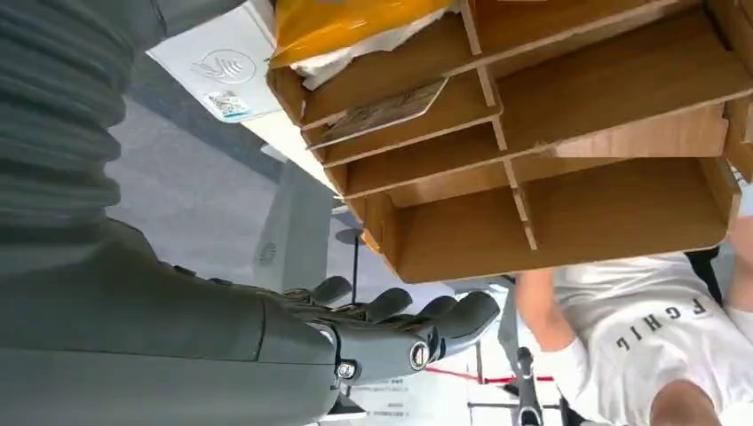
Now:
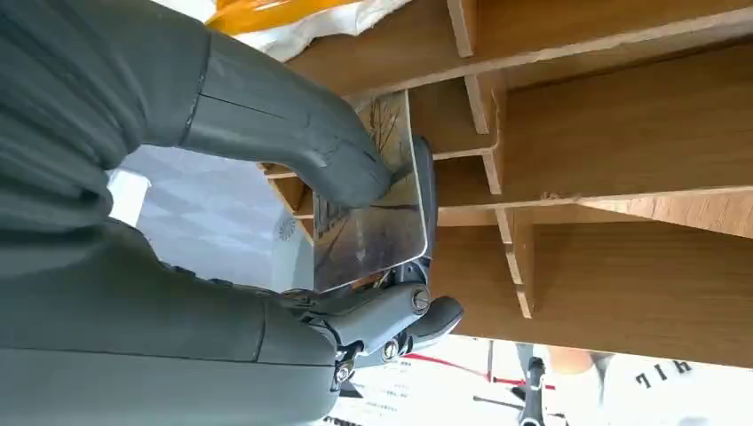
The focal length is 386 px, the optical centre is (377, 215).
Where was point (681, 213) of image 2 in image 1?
[628, 147]
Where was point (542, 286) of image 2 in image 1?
[540, 226]
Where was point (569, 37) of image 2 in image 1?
[542, 33]
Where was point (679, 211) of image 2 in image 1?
[627, 146]
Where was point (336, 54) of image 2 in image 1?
[373, 67]
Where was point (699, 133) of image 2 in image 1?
[629, 86]
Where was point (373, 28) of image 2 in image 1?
[403, 44]
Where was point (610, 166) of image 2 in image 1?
[578, 117]
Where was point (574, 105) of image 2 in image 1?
[544, 82]
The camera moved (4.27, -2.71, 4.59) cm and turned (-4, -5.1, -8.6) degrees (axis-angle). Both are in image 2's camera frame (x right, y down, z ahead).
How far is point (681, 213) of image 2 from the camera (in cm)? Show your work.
Same point in image 1: (628, 147)
Lens distortion: small
Corrected for the turn = (628, 147) rotated by (4, 5.1, 8.6) degrees = (694, 158)
Parallax in y = 158 - 213 = -55 px
Pixels from centre = 158 - 215 = -57 px
Depth = (focal length · move down - pixels from centre · move ahead) / parallax = (386 · (-2.71) - (-57) · 4.59) / (-55) = (-1046.06 - (-261.63)) / (-55) = -784.43 / (-55) = 14.3 cm
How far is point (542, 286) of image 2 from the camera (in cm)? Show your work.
Same point in image 1: (540, 226)
Lens distortion: small
Corrected for the turn = (540, 226) rotated by (4, 5.1, 8.6) degrees = (580, 227)
Parallax in y = 227 - 286 = -59 px
Pixels from centre = 227 - 215 = 12 px
Depth = (focal length · move down - pixels from centre · move ahead) / parallax = (386 · (-2.71) - 12 · 4.59) / (-59) = (-1046.06 - 55.08) / (-59) = -1101.14 / (-59) = 18.7 cm
